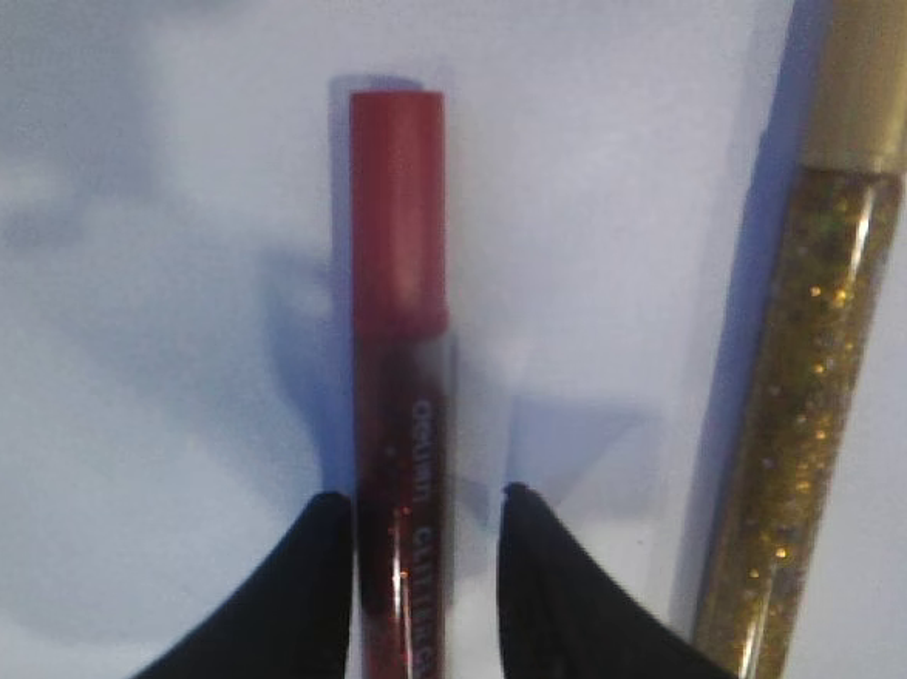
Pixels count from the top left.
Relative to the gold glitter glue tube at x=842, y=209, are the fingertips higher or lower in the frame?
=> lower
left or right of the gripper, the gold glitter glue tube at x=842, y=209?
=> right
